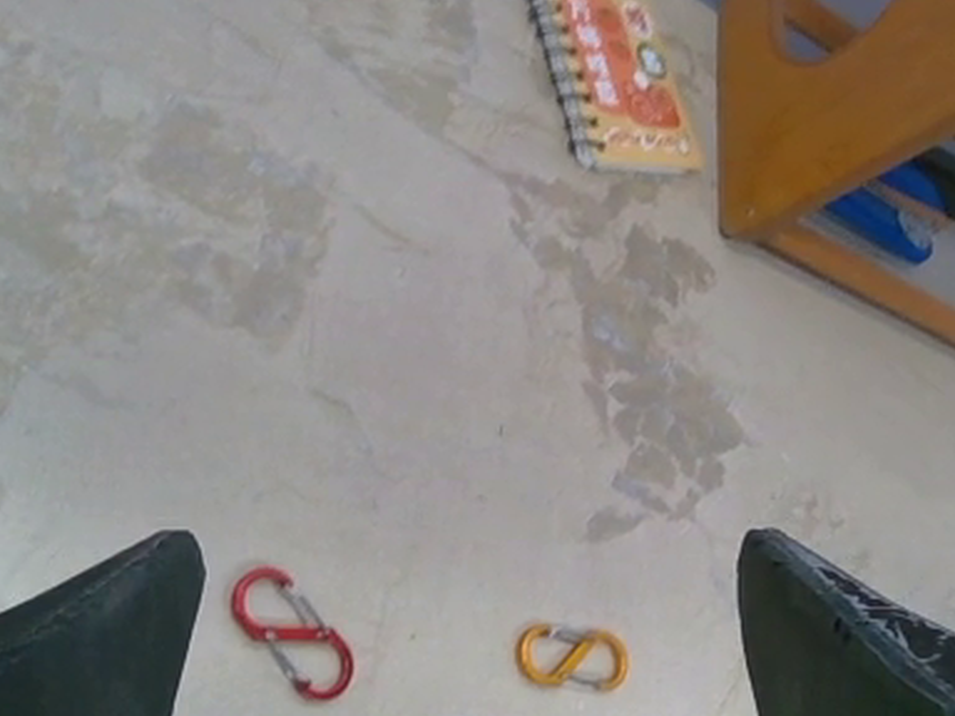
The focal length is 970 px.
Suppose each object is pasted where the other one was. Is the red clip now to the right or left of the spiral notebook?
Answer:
right
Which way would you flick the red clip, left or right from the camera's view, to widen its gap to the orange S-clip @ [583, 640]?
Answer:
left
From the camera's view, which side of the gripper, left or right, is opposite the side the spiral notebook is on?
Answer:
left
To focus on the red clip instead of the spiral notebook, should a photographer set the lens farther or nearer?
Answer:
nearer
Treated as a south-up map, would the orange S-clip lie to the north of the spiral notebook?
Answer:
yes
